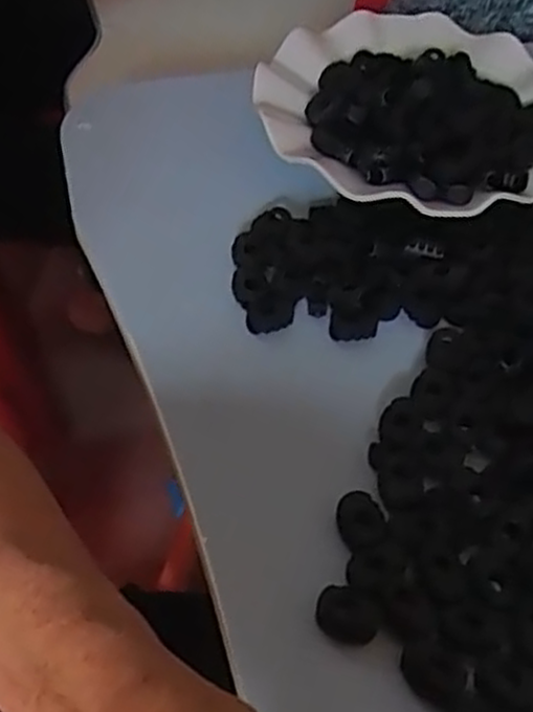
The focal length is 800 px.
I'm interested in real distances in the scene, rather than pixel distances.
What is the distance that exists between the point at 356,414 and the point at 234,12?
784 mm

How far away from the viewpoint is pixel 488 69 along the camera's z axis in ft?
1.579

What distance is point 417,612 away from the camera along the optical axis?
271mm

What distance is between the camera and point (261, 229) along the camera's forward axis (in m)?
0.397

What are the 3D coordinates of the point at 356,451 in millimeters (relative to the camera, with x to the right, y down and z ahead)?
(36, 38, 317)

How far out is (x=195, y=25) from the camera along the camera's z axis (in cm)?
100.8

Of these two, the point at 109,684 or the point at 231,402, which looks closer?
the point at 109,684

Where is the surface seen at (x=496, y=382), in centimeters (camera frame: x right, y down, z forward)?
(9.5, 1.1, 32.5)

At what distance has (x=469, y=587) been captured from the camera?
0.276 meters

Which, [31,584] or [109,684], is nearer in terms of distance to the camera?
[109,684]

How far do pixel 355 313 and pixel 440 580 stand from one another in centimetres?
12.4

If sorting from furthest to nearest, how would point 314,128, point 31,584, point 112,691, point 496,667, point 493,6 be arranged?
point 493,6 → point 314,128 → point 496,667 → point 31,584 → point 112,691

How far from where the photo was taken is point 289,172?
41.5 centimetres

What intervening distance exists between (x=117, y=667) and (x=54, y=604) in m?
0.033

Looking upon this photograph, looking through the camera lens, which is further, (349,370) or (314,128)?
(314,128)

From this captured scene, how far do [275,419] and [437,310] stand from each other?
92 mm

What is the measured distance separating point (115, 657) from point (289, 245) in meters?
0.225

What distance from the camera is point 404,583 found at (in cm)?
27.6

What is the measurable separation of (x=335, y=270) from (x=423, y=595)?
0.155m

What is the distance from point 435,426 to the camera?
0.320 meters

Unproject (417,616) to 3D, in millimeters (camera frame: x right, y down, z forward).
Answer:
(51, 88, 270)

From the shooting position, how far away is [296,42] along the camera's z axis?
19.44 inches

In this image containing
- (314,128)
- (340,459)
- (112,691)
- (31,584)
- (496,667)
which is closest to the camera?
(112,691)
